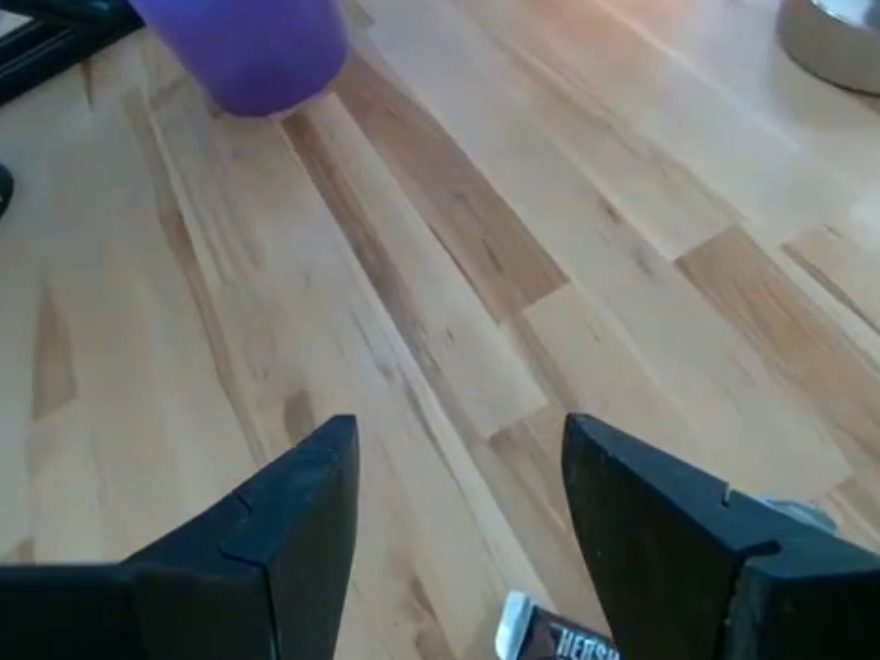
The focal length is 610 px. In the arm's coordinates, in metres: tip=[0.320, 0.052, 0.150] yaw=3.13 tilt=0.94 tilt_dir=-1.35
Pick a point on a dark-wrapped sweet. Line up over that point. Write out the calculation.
Dark-wrapped sweet: at (560, 642)
Spot straight below the gripper: (559, 581)
Gap right in the image ≈ -0.002 m
Gap up in the image ≈ -0.023 m
Image right, in the arm's axes = (cos(yaw), sin(yaw)) = (cos(3.13), sin(3.13)) = (-1.000, 0.012)
Image up, in the arm's axes = (-sin(yaw), cos(yaw)) = (-0.012, -1.000)
Move = gap right · image right + gap up · image up = -0.002 · (-1.000, 0.012) + (-0.023) · (-0.012, -1.000) = (0.002, 0.023) m
New position = tip + move = (0.320, 0.052) + (0.002, 0.023) = (0.322, 0.075) m
Distance to move = √(0.002² + 0.023²) = 0.023 m
Lined up to begin with (within 0.02 m)? 0.023 ≥ 0.02, so no
